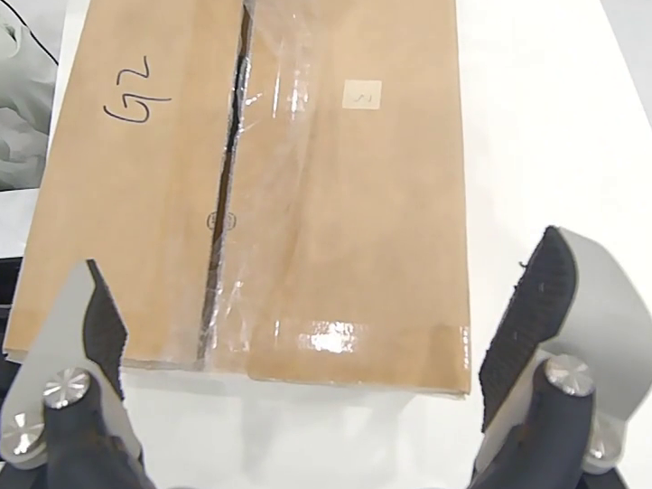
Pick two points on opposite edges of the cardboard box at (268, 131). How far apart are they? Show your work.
True span ≈ 23.7 cm
Endpoints: (62, 114), (462, 148)
Apparent span = √((462 - 62)² + (148 - 114)²) = 401 px
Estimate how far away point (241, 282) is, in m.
0.21
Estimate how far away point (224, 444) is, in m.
0.35
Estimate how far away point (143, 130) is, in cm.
24.5
